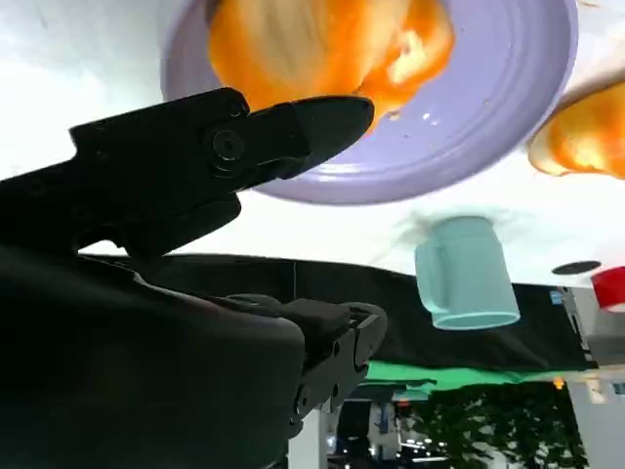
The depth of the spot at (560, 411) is 375.5 cm.
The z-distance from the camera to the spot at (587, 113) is 21.4 cm.
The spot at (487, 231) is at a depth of 36.5 cm.
